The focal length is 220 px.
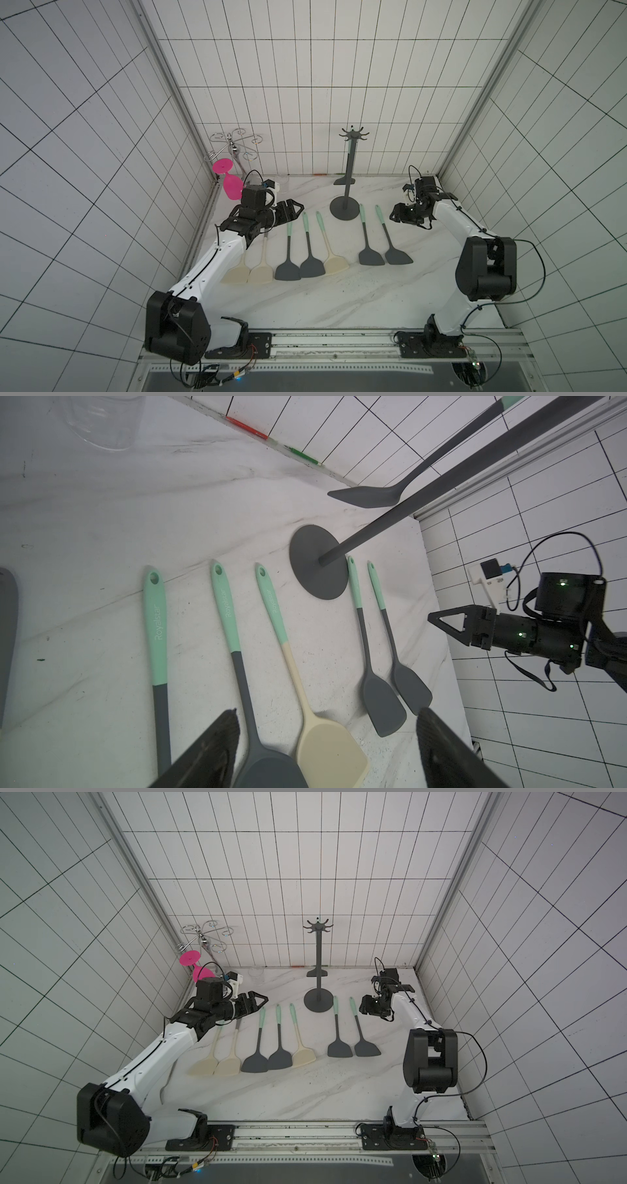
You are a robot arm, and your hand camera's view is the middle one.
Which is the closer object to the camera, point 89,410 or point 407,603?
point 89,410

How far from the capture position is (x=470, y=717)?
0.659 m

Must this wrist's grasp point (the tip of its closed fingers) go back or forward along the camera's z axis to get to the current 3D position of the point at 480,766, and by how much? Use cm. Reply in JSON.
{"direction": "back", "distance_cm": 3.2}

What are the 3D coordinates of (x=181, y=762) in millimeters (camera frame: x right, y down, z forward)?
(-44, 48, 67)

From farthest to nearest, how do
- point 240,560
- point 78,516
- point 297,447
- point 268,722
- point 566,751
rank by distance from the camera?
point 566,751, point 297,447, point 240,560, point 268,722, point 78,516

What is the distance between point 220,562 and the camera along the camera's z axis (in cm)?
29.4

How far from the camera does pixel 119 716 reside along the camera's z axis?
0.200 metres

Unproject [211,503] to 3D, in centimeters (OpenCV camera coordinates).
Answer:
(-15.6, -11.6, 30.5)

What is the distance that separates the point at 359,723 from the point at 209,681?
26.7cm

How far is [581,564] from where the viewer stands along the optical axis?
19.89 inches

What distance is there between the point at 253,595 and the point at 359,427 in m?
0.389

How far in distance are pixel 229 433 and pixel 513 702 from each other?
0.864 meters

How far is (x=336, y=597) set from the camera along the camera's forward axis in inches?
16.80

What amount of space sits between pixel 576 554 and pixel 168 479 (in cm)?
82.0

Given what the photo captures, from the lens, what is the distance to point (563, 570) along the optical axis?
52.7 cm

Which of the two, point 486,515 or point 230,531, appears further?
point 486,515

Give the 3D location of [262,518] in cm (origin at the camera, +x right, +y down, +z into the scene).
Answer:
(-9.9, -11.3, 35.5)

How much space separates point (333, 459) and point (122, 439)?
1.278 ft

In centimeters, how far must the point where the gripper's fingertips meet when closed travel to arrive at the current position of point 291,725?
24.9

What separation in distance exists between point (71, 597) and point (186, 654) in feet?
0.351

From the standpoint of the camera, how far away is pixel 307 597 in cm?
37.8

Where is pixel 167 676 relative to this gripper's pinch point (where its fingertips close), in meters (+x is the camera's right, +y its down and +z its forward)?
(-0.163, 0.030, 0.131)

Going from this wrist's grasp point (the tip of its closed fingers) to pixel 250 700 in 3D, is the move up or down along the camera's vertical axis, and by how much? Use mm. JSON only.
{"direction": "down", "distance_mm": 74}

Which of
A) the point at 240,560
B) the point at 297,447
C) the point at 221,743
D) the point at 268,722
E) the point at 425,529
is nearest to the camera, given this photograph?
the point at 221,743

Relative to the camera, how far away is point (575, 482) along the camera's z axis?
519 mm

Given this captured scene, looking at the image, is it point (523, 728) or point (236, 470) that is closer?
point (236, 470)

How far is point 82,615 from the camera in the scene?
0.200 metres
